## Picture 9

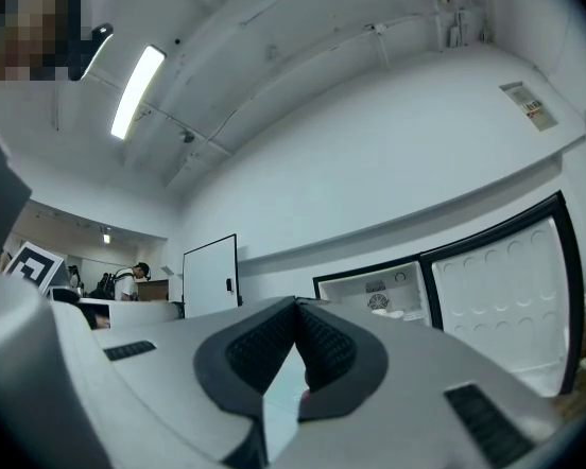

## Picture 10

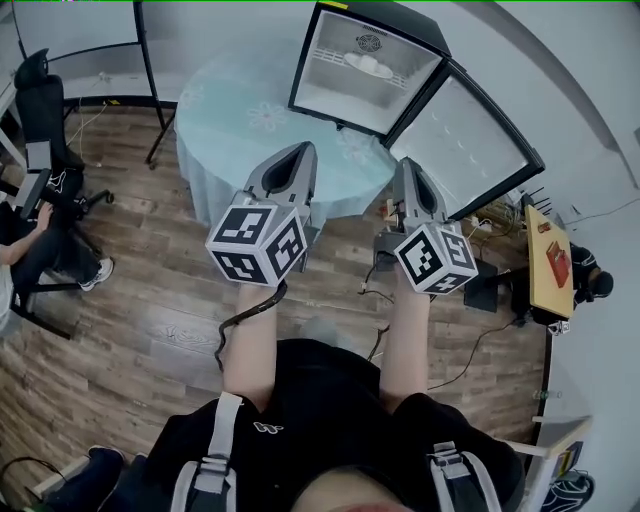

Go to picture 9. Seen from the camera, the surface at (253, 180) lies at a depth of 1.69 metres.
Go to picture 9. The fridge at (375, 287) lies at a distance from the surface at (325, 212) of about 0.65 metres.
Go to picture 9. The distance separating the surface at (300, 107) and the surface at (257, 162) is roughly 0.84 metres.
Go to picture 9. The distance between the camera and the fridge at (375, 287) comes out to 0.67 metres.
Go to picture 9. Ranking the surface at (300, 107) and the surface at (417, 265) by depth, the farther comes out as the surface at (300, 107).
